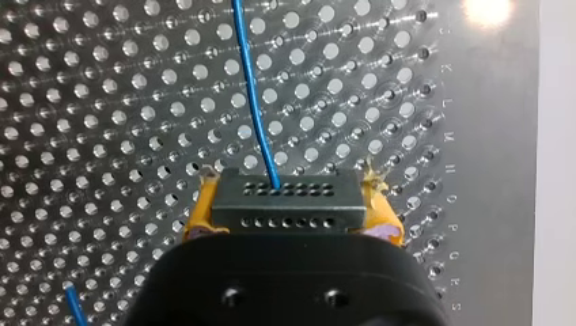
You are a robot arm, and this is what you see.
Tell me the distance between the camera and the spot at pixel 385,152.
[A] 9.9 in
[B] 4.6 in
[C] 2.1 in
A
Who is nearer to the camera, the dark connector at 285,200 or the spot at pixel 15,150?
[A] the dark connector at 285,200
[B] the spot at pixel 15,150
A
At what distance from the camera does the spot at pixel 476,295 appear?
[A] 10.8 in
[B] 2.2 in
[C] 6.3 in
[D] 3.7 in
A
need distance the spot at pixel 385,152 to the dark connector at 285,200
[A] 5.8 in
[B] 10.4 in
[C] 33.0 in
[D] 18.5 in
A
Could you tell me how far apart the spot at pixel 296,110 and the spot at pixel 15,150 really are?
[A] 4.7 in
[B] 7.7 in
B
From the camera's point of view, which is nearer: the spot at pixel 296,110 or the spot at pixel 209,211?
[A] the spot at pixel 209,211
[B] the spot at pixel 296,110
A
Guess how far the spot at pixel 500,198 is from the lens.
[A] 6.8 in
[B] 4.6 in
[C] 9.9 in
C
